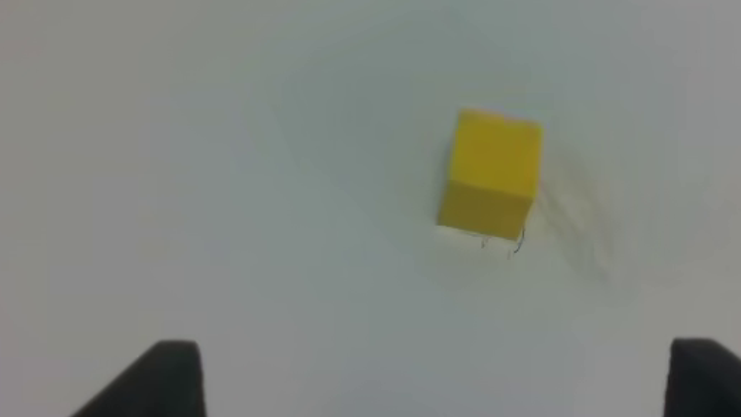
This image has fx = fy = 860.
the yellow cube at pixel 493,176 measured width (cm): 3.7
